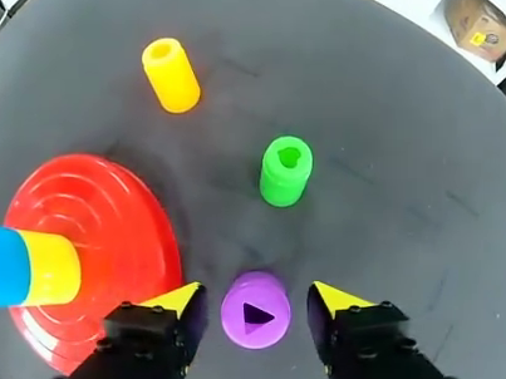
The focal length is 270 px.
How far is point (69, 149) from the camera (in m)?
0.179
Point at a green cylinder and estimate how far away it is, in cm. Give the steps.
Pixel: (285, 170)
Endpoints: (262, 164), (308, 179)
Size in the image = √((308 - 262)² + (179 - 164)²) = 48 px
Real size ≈ 2.3 cm
Distance from the camera = focal length · real size / size in the image = 270 · 2.3 / 48 = 12.9 cm
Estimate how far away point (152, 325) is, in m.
0.076
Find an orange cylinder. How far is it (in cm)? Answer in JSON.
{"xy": [171, 74], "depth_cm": 15.0}
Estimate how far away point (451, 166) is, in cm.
17.7
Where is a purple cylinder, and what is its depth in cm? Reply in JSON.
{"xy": [255, 308], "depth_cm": 10.8}
